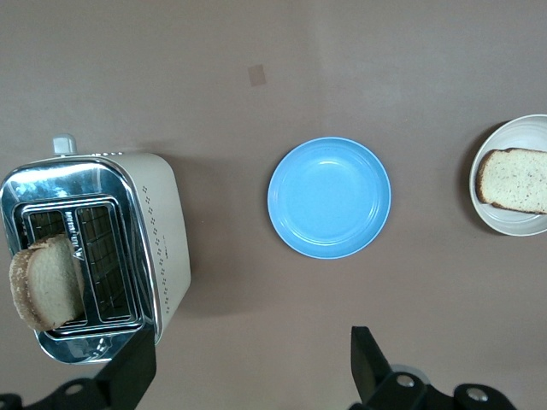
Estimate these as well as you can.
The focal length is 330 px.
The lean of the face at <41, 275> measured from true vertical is 11 degrees.
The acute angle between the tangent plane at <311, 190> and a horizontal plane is 1 degree.
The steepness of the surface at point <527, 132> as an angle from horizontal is 9 degrees.
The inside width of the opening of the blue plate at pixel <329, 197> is 7 in.
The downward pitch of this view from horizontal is 80 degrees.
